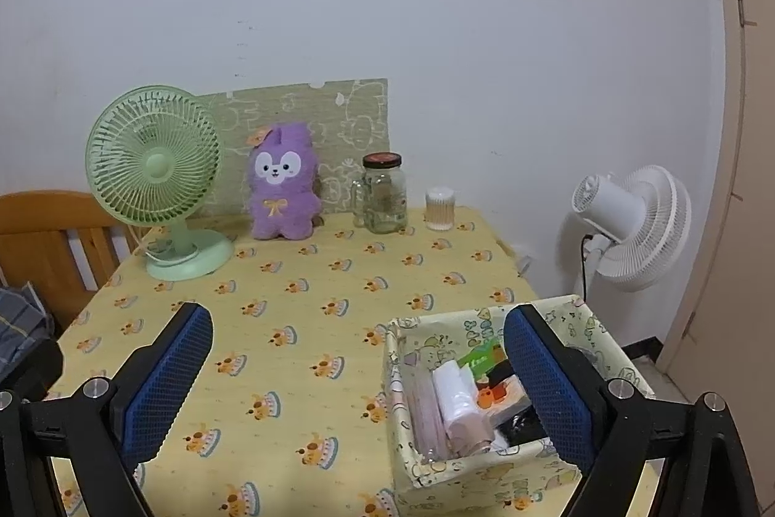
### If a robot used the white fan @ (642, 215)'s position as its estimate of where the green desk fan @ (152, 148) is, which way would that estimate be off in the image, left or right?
Right.

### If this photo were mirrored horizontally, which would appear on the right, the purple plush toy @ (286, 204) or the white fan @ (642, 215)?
The purple plush toy.

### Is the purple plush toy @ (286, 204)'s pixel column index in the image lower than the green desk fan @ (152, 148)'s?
No.

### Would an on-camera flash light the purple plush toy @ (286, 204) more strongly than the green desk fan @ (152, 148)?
No.

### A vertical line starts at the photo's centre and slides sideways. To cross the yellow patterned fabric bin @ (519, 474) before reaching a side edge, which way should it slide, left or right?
Right.

